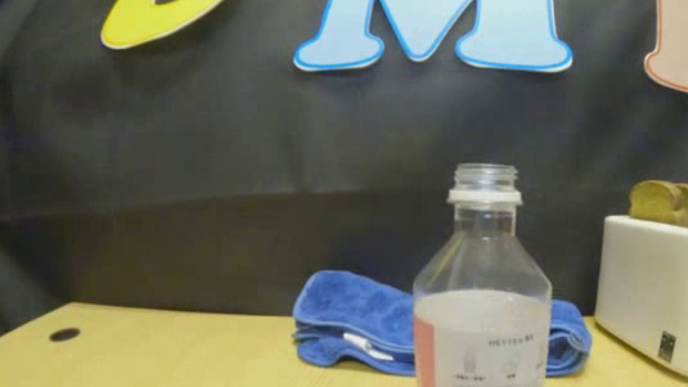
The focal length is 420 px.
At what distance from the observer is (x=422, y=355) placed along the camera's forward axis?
155mm

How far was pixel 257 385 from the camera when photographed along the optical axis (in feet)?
1.21

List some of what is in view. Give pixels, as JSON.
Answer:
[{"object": "water bottle", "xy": [482, 382]}]

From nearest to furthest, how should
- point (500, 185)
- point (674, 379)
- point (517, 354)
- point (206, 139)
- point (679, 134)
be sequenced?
point (517, 354)
point (500, 185)
point (674, 379)
point (679, 134)
point (206, 139)

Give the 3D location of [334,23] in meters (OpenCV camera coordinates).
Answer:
(-0.037, -0.284, 0.571)

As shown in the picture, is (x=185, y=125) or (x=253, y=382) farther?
(x=185, y=125)

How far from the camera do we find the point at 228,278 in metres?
0.61

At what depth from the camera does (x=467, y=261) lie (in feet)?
0.49

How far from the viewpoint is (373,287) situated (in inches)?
20.33

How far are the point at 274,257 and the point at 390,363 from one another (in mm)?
263

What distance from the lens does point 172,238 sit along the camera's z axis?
0.63m

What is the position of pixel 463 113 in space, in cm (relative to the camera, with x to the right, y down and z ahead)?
(14.8, -12.1, 51.5)

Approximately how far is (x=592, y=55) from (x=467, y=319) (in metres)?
0.52

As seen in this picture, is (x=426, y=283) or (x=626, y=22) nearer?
(x=426, y=283)

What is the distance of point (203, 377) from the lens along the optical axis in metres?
0.40

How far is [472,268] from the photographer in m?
0.15

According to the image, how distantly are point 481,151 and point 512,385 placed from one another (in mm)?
417

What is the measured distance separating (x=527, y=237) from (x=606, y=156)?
0.17m
